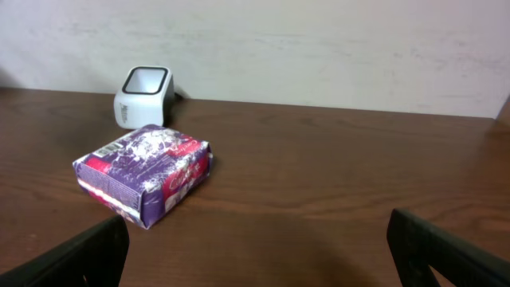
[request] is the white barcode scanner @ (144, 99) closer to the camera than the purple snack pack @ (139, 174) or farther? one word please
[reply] Farther
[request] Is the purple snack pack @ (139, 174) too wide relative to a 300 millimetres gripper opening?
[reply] No
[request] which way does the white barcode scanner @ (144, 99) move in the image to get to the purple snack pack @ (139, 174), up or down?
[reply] Down
